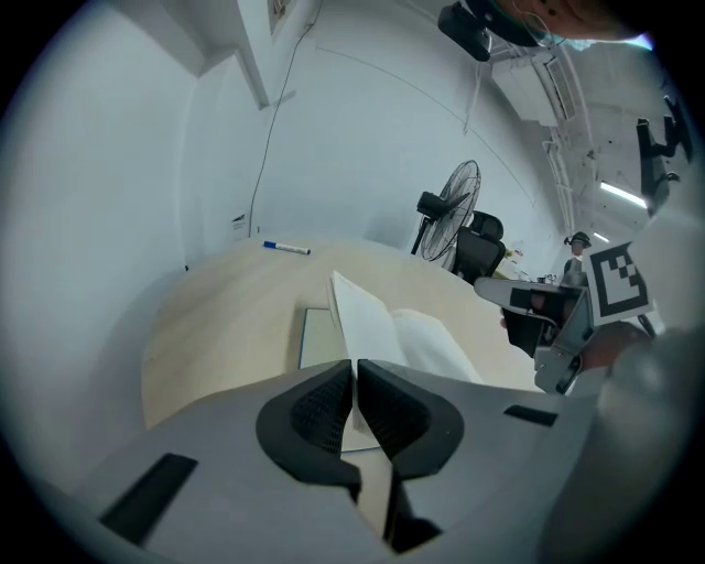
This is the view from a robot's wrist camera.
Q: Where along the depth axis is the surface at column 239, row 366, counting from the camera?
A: 17.4cm
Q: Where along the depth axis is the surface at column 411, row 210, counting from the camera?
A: 160.3cm
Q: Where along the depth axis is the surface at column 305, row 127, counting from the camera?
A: 97.9cm
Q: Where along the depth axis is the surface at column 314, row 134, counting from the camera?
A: 103.1cm
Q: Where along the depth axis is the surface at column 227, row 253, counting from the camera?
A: 40.6cm
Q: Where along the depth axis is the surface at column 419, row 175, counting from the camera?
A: 143.3cm
